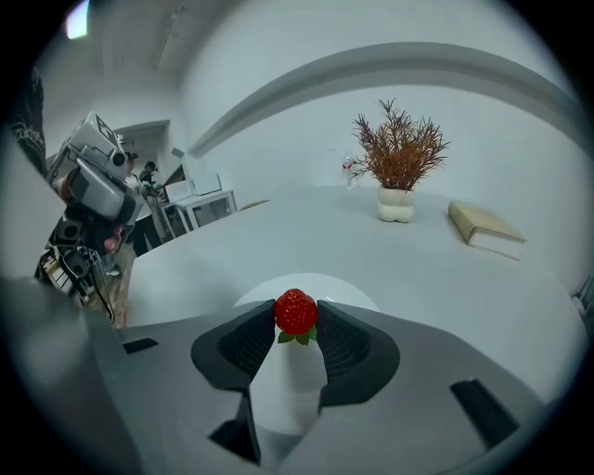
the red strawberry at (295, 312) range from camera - 10 centimeters
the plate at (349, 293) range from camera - 14 centimeters
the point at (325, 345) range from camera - 9 centimeters
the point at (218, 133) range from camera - 130 centimeters
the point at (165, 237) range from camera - 228 centimeters
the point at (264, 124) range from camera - 94 centimeters
